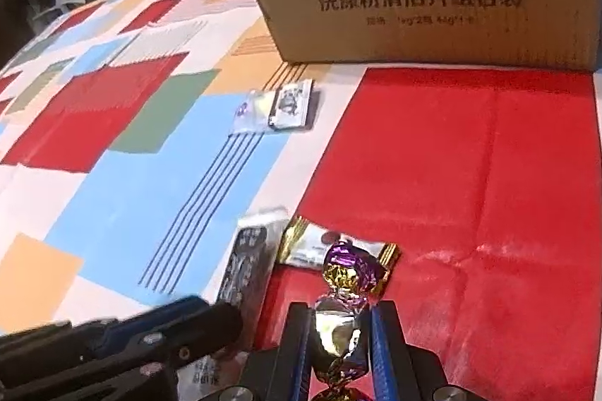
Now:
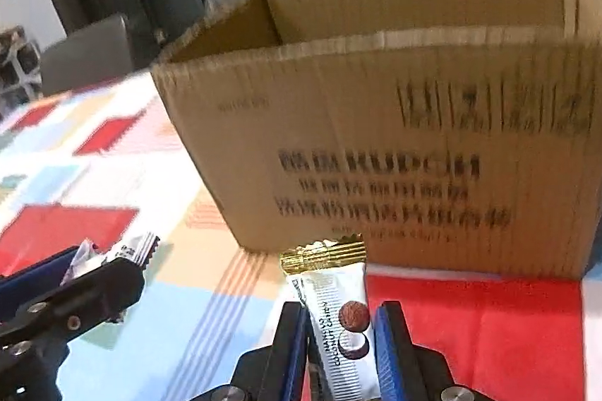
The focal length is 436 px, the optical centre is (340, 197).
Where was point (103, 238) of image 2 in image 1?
[153, 78]
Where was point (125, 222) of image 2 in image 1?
[175, 63]
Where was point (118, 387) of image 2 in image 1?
[160, 179]
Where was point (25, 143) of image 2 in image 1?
[70, 38]
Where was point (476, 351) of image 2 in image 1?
[497, 117]
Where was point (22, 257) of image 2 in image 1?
[70, 112]
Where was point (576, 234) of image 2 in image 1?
[581, 15]
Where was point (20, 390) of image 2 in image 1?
on the gripper
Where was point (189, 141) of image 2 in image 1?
out of view
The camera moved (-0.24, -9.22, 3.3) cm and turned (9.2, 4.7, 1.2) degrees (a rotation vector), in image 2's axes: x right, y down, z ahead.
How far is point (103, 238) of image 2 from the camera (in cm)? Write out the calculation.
Same point in image 1: (153, 78)
Lens distortion: too large to triangulate
Depth ≈ 37.8 cm
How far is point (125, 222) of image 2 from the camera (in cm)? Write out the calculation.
Same point in image 1: (175, 63)
Lens distortion: too large to triangulate
Depth ≈ 38.8 cm
